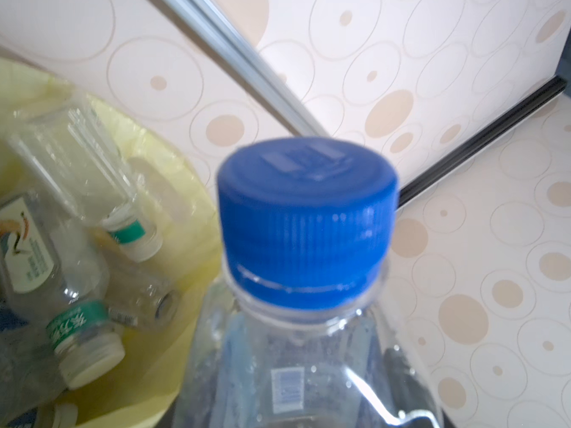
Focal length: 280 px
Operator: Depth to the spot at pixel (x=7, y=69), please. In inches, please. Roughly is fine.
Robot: 9 in.
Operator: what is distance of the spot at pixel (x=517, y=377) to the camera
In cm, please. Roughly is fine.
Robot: 59 cm.
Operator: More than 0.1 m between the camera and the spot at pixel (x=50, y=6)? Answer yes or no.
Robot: Yes.
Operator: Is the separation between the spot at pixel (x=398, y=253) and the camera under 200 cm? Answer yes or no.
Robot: Yes.
